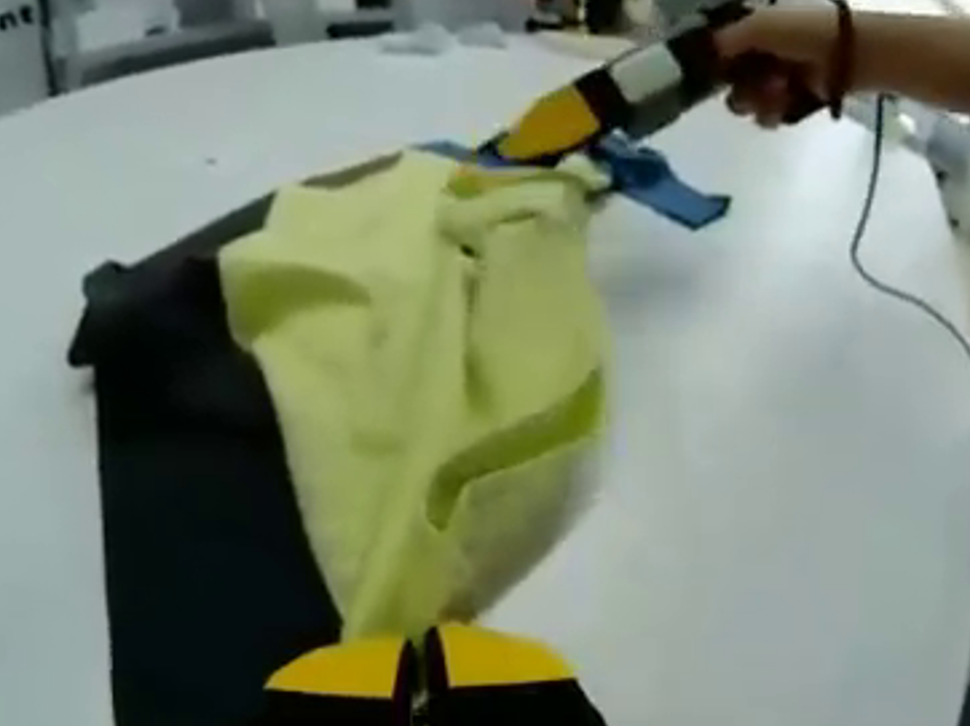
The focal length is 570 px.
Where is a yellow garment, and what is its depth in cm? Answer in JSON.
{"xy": [411, 304], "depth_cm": 23.4}
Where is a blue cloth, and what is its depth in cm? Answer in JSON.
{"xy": [639, 170], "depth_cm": 43.9}
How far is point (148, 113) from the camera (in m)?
0.592
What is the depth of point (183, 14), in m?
2.168
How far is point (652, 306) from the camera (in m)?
0.293
